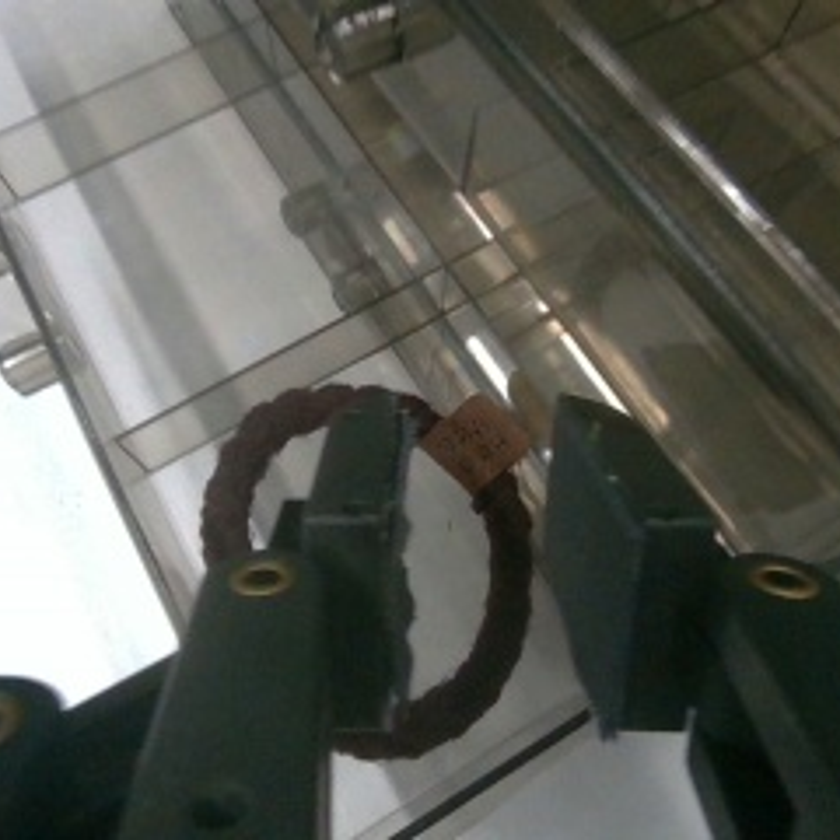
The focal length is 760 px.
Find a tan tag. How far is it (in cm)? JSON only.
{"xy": [467, 435], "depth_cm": 11.7}
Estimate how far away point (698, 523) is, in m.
0.069
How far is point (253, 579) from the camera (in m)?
0.072
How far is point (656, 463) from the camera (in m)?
0.081
